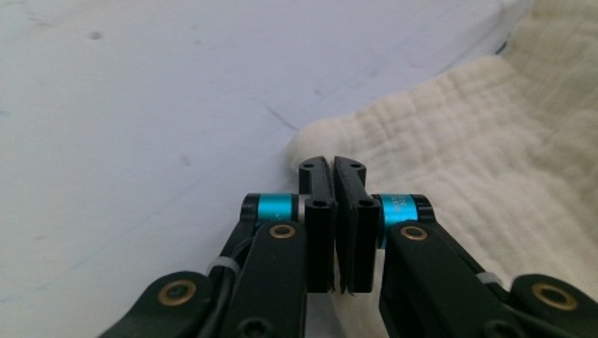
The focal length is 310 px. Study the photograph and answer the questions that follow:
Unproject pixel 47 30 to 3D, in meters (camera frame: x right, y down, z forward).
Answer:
(-0.141, -0.078, 0.170)

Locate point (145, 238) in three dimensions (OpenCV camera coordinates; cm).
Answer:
(-5.7, 2.6, 11.3)

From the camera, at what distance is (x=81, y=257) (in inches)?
4.38

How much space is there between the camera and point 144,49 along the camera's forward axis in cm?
16.0

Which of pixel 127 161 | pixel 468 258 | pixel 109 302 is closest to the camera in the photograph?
pixel 468 258

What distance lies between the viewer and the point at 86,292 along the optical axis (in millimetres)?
106

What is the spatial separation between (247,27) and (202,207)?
0.337 ft

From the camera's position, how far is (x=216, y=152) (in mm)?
129

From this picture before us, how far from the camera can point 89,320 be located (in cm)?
10.1

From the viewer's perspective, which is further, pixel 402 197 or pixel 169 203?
pixel 169 203

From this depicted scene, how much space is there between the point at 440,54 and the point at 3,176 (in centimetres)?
20.4

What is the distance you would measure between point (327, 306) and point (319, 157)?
4.5cm

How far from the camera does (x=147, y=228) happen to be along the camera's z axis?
0.378ft

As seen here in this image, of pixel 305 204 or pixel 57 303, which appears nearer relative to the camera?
pixel 305 204

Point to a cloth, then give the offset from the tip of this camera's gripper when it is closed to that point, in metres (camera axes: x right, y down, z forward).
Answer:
[452,162], offset (0.043, -0.010, -0.009)

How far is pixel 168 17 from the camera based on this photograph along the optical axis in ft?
0.561

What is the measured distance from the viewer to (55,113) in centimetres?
14.3
